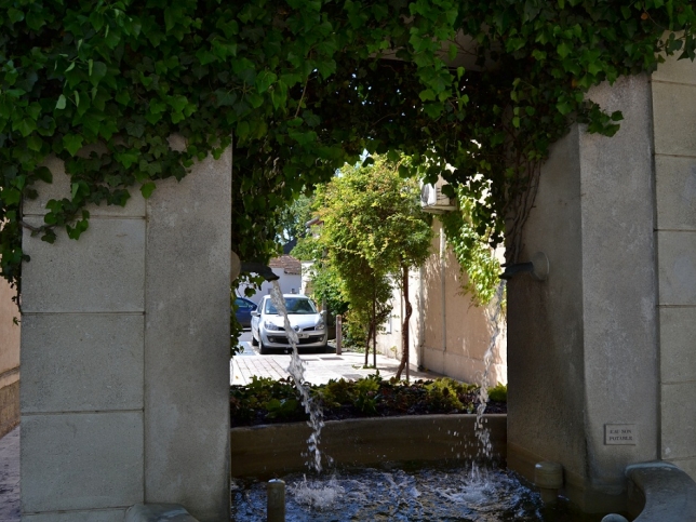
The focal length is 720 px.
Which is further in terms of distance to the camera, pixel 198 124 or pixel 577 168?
pixel 577 168

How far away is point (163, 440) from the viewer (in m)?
3.27

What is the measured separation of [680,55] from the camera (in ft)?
12.9

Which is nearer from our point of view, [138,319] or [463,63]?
[138,319]

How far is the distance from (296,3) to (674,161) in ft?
7.54

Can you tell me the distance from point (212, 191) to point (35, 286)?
0.88 metres

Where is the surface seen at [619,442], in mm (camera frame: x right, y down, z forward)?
(1477, 987, 3888)

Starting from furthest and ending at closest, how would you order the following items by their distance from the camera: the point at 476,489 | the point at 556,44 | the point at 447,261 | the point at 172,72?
1. the point at 447,261
2. the point at 476,489
3. the point at 556,44
4. the point at 172,72

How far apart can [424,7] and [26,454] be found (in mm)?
2630

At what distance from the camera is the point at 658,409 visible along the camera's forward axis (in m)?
3.92

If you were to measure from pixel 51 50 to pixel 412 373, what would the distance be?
1184cm

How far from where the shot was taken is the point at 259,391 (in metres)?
5.69

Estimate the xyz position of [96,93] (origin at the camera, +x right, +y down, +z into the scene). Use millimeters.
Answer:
(-1030, -687, 2963)

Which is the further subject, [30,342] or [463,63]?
[463,63]

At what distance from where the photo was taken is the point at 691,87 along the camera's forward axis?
4.03 meters

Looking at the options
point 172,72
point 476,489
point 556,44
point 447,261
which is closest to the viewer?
point 172,72

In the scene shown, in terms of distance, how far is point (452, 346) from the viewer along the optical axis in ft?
42.7

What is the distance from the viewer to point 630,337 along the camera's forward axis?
155 inches

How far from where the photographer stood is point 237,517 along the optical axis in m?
3.97

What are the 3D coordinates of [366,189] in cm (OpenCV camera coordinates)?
(33, -124, 1253)

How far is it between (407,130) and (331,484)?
2438mm

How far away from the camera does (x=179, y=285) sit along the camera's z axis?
3329mm

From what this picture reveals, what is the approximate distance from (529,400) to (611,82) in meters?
2.00
